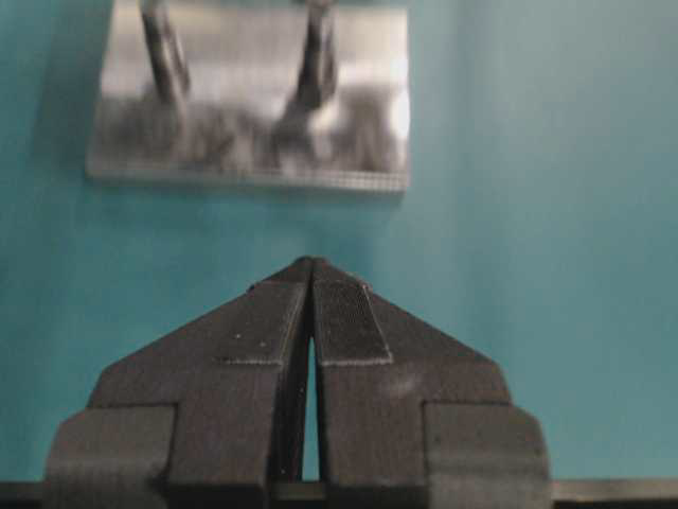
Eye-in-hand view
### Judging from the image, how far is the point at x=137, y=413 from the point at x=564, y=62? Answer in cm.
34.9 cm

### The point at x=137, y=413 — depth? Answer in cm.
7.8 cm

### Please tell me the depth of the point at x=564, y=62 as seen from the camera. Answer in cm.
36.7 cm

